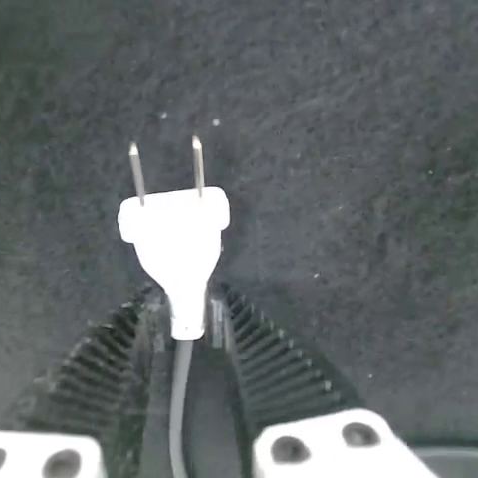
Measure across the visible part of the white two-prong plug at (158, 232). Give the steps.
Actual size: about 2.5 cm
Edges: (117, 224), (221, 245)
Size in pixels = sqrt((221 - 117)^2 + (245 - 224)^2) = 106 px
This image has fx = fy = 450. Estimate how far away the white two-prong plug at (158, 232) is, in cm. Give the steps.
Distance = focal length * actual size / size in pixels = 450 * 2.5 / 106 = 10.6 cm
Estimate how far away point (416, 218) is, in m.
0.12
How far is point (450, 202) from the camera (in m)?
0.11
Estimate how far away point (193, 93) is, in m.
0.10
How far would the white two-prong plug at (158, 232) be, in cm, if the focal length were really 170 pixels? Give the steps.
Distance = focal length * actual size / size in pixels = 170 * 2.5 / 106 = 4.0 cm
